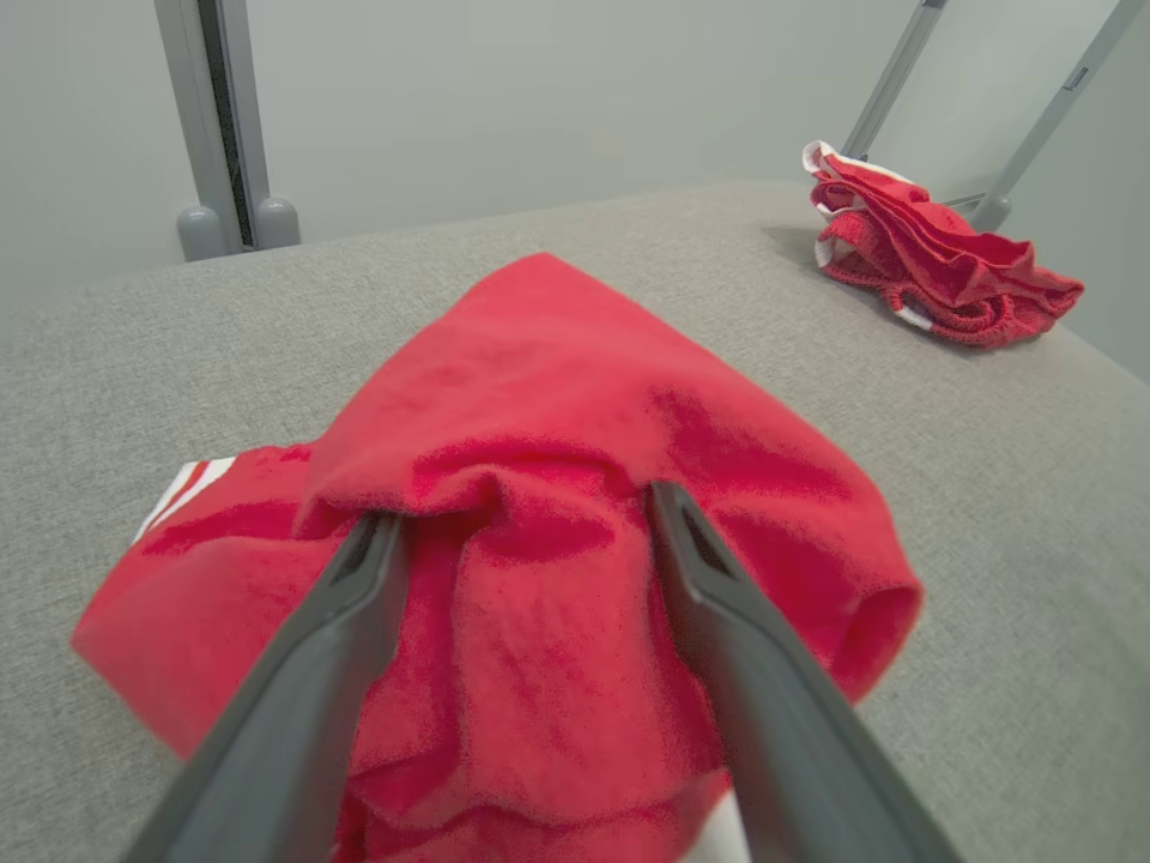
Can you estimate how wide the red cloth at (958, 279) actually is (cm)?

approx. 7.0 cm

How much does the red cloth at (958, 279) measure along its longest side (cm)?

approx. 17.6 cm

